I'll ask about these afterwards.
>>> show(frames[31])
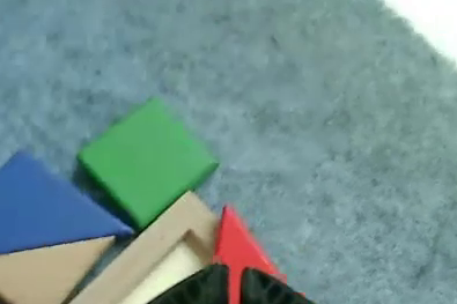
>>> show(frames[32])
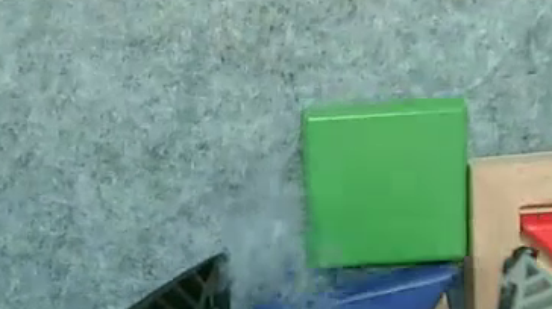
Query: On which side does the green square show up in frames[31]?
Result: left
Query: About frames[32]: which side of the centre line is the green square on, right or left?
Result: right
